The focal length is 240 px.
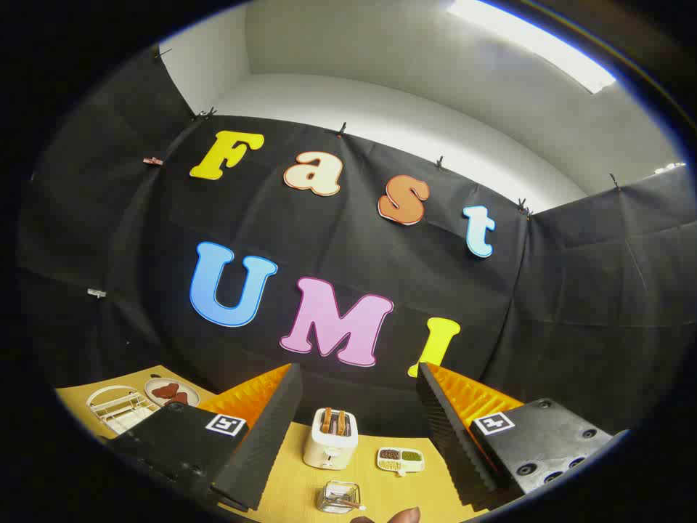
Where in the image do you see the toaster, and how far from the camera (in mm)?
(329, 438), 426 mm

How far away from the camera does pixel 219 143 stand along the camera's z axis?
904 millimetres

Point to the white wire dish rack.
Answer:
[115,406]

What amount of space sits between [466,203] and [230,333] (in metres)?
1.166

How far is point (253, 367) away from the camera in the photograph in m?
0.726

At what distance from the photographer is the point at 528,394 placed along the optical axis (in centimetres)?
61.2

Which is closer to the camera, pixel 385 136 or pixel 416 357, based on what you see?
pixel 416 357

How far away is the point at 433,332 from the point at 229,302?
0.771 m

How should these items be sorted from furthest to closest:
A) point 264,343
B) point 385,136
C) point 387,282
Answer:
point 385,136
point 387,282
point 264,343

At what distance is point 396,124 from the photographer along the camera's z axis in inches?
46.66

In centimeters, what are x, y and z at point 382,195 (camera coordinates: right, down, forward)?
(13.4, -30.9, 93.2)

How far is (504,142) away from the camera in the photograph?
131.1cm

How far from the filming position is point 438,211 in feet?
3.115

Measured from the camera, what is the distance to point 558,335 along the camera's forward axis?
64.3 centimetres

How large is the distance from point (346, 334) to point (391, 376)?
262mm

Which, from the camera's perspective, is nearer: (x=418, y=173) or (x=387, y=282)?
(x=387, y=282)

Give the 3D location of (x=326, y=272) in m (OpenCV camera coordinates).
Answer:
(-0.078, 0.045, 0.835)

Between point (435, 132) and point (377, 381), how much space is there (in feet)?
5.151

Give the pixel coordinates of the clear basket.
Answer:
(338, 498)

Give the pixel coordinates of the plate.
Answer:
[150, 387]

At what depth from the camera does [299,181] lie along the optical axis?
908 mm
